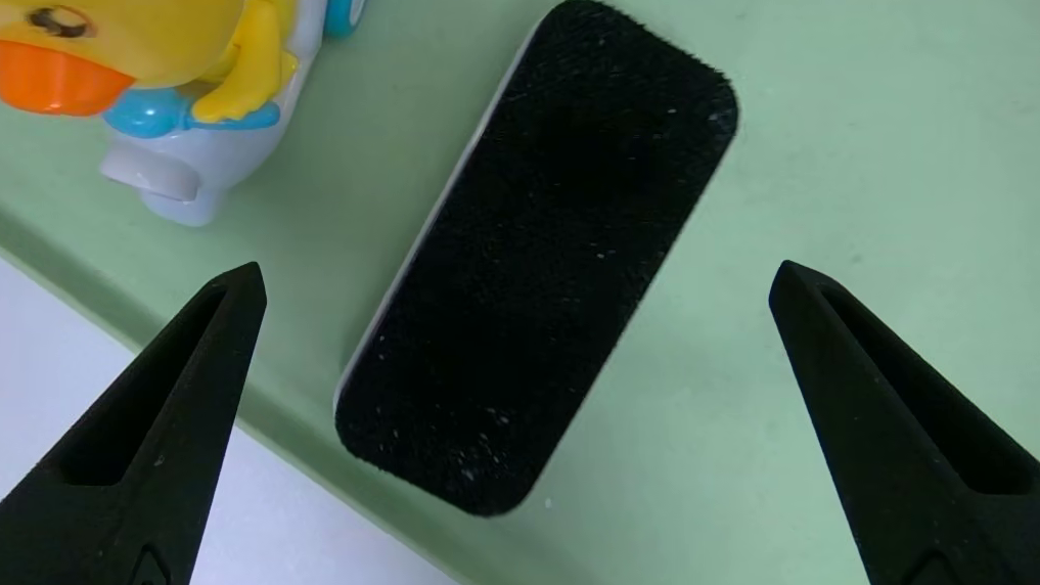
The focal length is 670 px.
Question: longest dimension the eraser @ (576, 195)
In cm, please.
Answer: Roughly 12 cm.

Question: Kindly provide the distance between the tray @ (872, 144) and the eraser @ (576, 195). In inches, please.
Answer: Roughly 4 in.

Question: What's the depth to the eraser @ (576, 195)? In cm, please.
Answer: Roughly 16 cm.

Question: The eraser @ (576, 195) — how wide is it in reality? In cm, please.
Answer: Roughly 5 cm.

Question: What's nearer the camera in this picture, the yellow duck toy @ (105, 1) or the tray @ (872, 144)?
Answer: The yellow duck toy.

